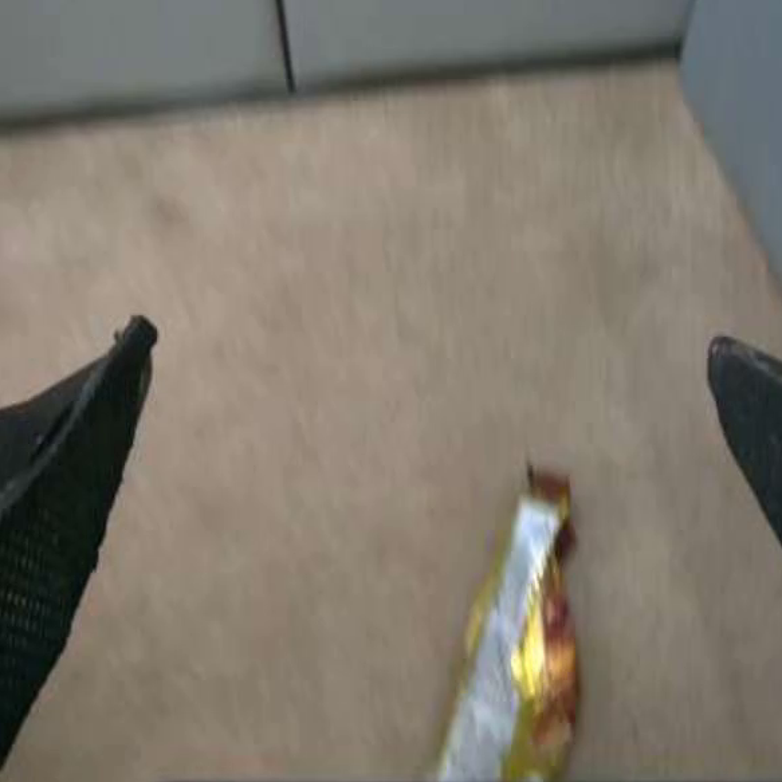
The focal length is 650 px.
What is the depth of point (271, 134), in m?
0.651
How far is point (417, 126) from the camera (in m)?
0.643
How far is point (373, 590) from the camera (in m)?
0.390
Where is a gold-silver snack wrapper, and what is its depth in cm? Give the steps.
Location: (522, 637)
Edges: (469, 621), (576, 646)
Size in the image = √((576 − 469)² + (646 − 621)²) = 110 px
Actual size ≈ 5.9 cm
Distance from the camera = focal length × actual size / size in the image = 650 × 5.9 / 110 = 34.9 cm
